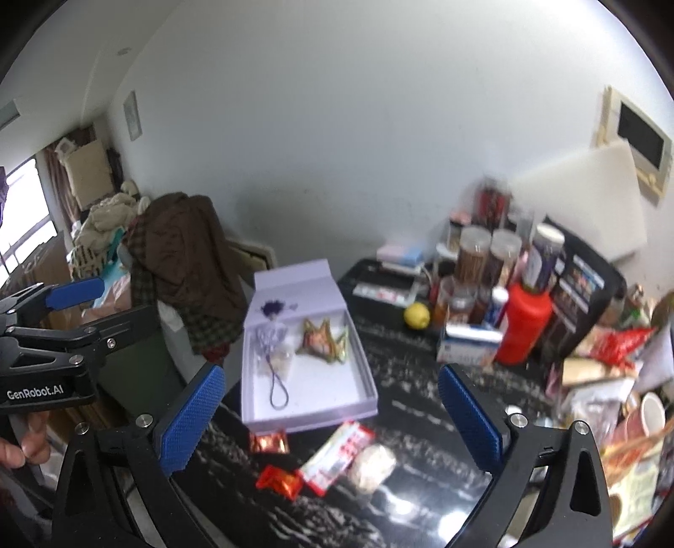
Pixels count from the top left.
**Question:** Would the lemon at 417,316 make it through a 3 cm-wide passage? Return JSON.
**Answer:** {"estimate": false}

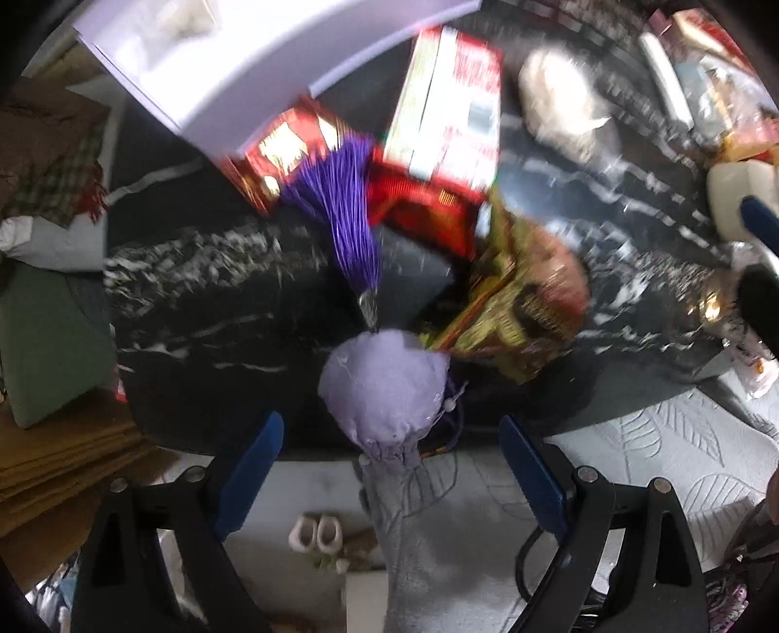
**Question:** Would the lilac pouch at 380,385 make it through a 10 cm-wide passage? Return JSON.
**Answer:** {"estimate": true}

